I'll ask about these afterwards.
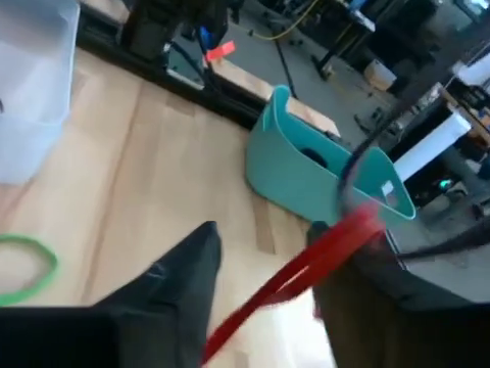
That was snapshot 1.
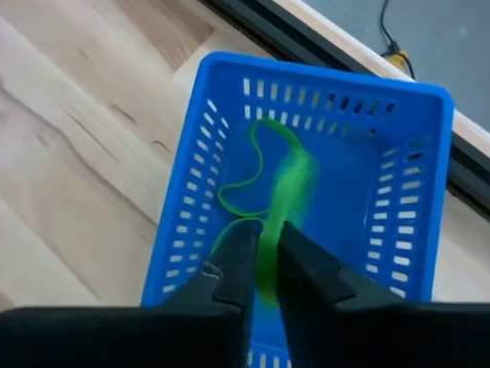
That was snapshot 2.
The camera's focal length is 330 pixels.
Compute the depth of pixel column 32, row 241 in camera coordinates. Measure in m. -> Roughly 0.203 m.
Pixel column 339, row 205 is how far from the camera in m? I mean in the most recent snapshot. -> Roughly 0.193 m.
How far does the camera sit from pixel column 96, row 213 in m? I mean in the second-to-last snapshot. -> Roughly 0.247 m.
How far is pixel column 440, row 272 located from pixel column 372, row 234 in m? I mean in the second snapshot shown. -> Roughly 0.044 m.
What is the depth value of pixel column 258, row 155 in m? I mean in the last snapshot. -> Roughly 0.200 m.
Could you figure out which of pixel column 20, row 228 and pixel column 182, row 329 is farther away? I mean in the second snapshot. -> Pixel column 20, row 228.
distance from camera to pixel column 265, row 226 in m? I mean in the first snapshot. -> Roughly 0.350 m.
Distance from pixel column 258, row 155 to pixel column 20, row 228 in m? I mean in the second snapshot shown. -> Roughly 0.156 m.
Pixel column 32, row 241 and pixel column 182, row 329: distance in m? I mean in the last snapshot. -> Roughly 0.212 m.
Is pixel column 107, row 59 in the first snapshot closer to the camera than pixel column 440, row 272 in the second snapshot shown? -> No.
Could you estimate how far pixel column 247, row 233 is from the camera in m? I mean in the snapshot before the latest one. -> Roughly 0.327 m.
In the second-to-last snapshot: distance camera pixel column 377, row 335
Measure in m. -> Roughly 0.067 m.
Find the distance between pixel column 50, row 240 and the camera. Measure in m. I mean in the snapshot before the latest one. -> Roughly 0.214 m.
